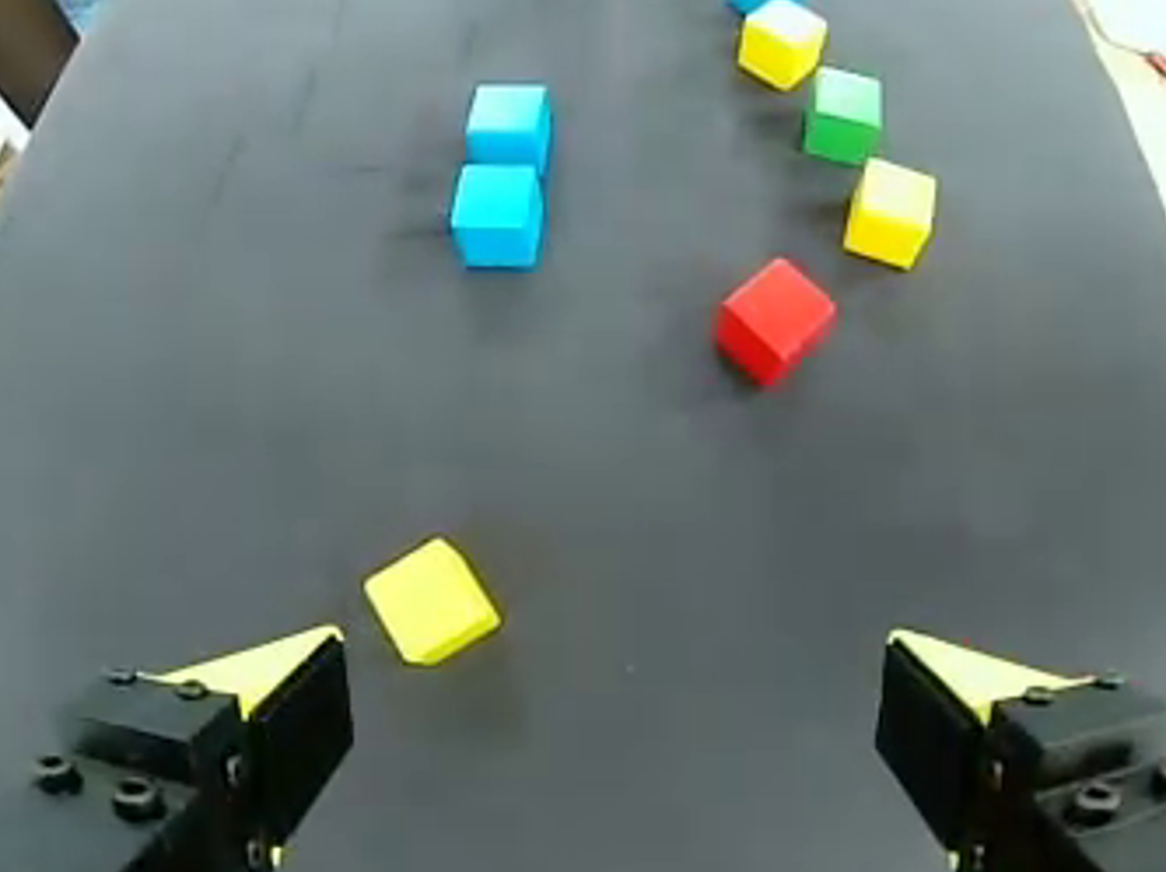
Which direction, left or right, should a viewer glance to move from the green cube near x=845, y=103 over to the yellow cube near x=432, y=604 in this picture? Left
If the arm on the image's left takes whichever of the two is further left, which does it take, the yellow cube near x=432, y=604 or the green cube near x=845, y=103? The yellow cube
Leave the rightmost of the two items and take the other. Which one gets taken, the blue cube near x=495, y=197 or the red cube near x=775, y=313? The blue cube
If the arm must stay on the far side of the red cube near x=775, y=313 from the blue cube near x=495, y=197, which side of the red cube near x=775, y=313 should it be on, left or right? Right
